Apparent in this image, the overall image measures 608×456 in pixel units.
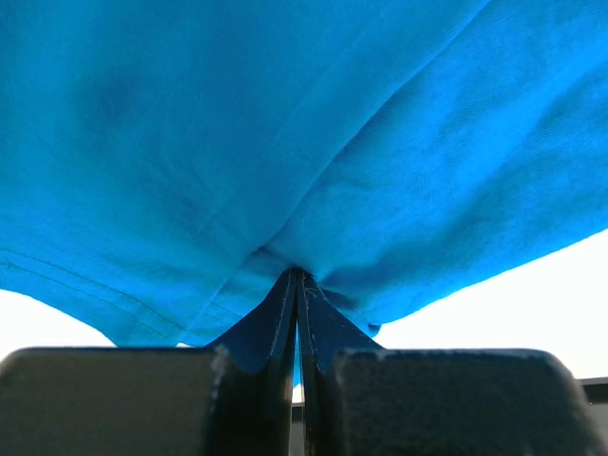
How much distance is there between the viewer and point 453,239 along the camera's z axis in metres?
0.125

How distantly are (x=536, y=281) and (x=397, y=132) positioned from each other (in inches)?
3.20

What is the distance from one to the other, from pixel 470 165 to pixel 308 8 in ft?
0.193

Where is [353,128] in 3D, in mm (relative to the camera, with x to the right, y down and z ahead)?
(12, -25, 100)

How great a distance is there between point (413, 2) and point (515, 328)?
13.4 centimetres

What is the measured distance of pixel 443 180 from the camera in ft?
0.367

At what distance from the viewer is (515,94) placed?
0.095 m

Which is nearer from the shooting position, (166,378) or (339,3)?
(166,378)

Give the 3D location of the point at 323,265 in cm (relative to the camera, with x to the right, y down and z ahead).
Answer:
(0.6, 1.2, 13.3)

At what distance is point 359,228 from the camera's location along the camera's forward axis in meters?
0.121

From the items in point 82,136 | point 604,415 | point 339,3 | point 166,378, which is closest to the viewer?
point 166,378

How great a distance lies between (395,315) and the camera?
6.03 inches

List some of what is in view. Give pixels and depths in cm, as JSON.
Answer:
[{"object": "cloth", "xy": [278, 136], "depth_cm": 10.4}]

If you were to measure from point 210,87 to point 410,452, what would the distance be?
9.0 cm

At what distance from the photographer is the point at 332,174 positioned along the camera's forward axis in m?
0.110

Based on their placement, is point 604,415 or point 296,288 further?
point 604,415

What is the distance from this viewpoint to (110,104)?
0.329 feet

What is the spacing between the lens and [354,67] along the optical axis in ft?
0.298
